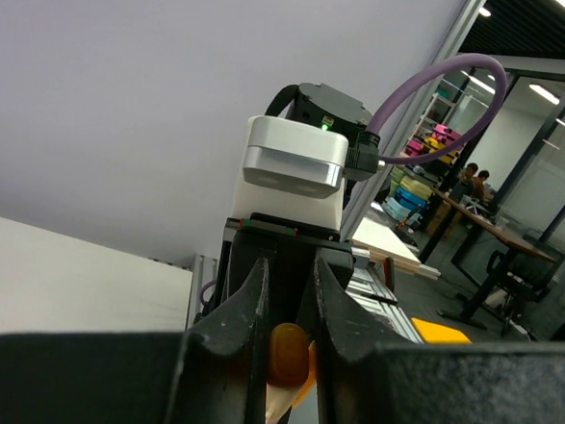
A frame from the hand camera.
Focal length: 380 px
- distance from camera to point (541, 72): 467 cm.
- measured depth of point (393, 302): 107 cm.
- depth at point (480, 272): 425 cm.
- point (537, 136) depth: 448 cm.
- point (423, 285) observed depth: 392 cm.
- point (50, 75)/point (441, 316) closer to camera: Point (50, 75).
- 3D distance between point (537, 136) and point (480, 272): 184 cm.
